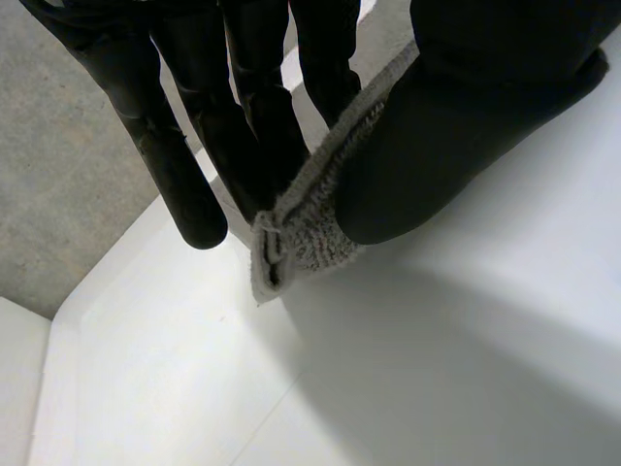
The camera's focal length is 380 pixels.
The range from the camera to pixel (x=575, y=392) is 4.7 inches.
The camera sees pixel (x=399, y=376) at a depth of 6.3 inches.
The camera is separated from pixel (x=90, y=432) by 11.8 inches.
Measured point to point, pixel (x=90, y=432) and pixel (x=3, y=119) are 18.2 inches apart.
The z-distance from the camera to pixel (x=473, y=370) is 5.6 inches.
